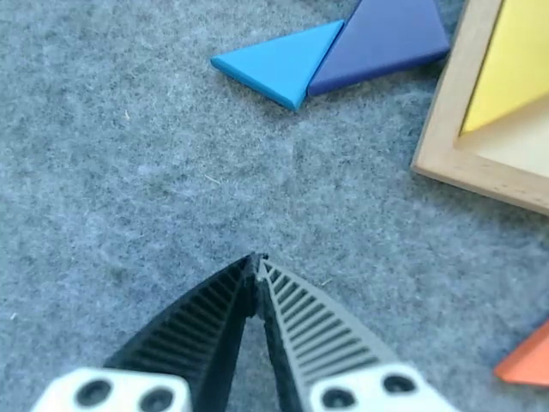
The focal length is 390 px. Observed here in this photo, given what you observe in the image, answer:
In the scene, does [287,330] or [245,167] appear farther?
[245,167]

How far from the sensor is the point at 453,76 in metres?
0.117

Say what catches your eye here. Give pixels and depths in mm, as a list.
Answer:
- light blue triangle (279, 63): 127 mm

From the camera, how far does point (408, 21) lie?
0.413ft

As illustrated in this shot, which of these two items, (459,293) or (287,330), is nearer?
(287,330)

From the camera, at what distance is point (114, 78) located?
5.62 inches

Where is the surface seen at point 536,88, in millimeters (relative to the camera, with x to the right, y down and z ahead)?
(77, -35, 114)

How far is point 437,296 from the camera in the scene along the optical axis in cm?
12.5

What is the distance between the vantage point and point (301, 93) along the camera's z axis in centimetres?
12.6

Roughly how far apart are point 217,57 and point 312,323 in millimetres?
91

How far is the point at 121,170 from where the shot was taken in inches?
5.54

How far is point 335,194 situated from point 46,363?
120mm

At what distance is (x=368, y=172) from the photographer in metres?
0.130

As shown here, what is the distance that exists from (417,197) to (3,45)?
0.539ft

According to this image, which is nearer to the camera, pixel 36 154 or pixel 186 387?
pixel 186 387

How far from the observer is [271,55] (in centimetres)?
12.8

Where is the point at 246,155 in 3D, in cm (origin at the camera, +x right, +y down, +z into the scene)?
(-1.0, -1.8, 13.5)
